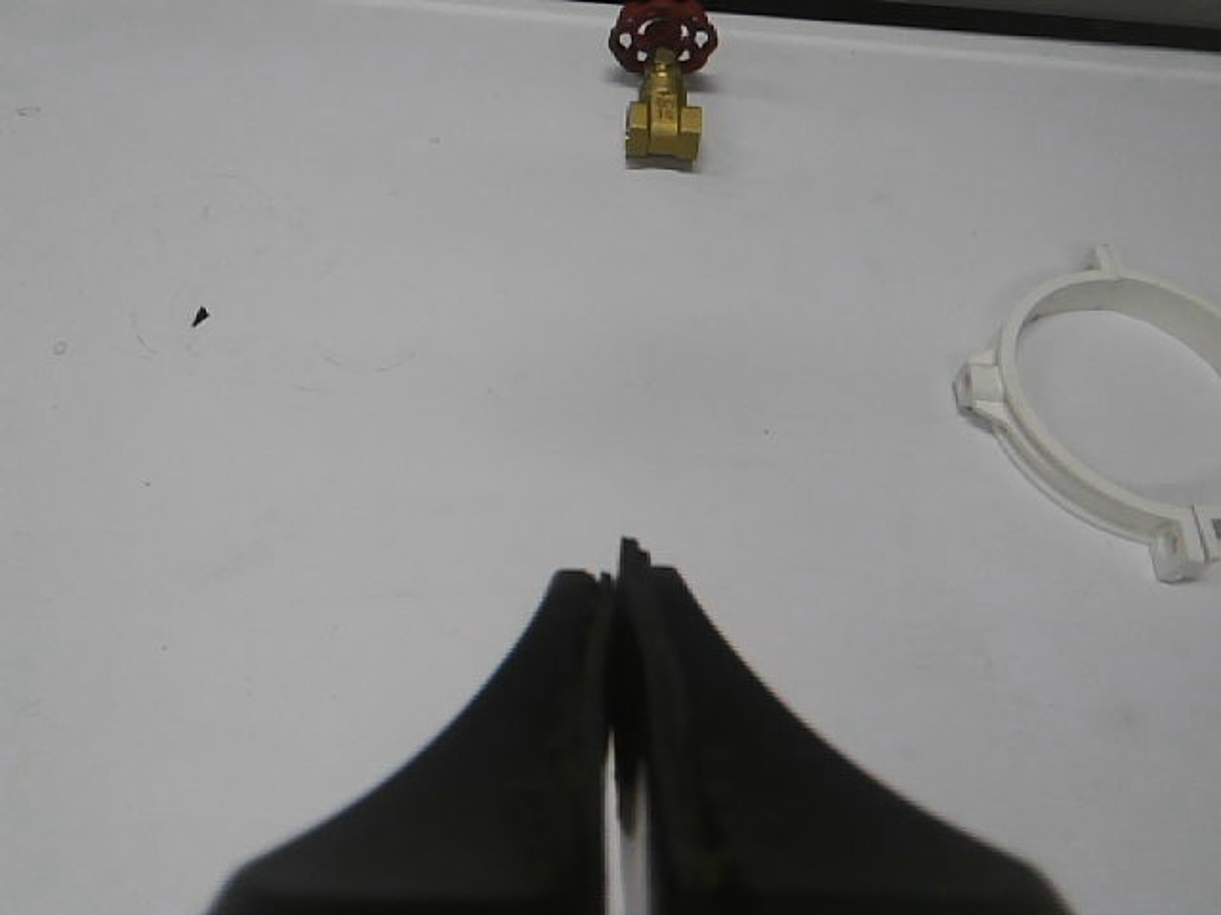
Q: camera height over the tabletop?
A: 12.2in
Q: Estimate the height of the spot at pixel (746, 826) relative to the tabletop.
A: 9.4in
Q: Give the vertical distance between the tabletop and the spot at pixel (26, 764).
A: 0.0in
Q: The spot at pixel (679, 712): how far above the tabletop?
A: 8.9in
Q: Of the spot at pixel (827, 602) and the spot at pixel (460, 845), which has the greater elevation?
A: the spot at pixel (460, 845)
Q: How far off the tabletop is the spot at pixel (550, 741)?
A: 8.9in
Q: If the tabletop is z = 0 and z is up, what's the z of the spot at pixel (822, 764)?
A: 9.1in
